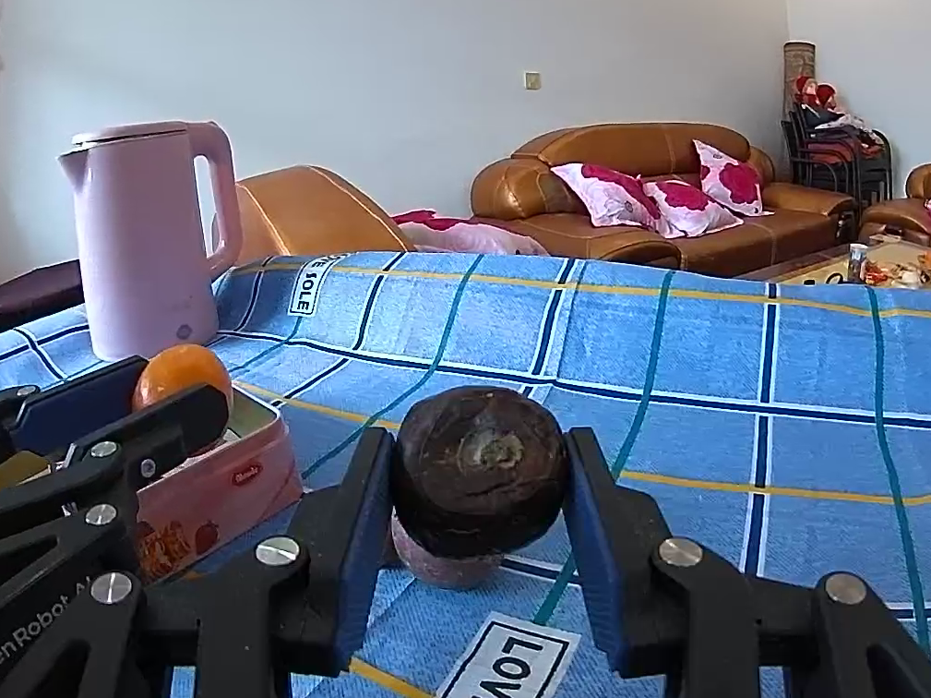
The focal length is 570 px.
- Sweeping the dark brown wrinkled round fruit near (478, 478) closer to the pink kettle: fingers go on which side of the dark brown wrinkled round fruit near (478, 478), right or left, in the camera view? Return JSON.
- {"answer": "right"}
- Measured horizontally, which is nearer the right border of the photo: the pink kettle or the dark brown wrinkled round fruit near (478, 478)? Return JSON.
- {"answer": "the dark brown wrinkled round fruit"}
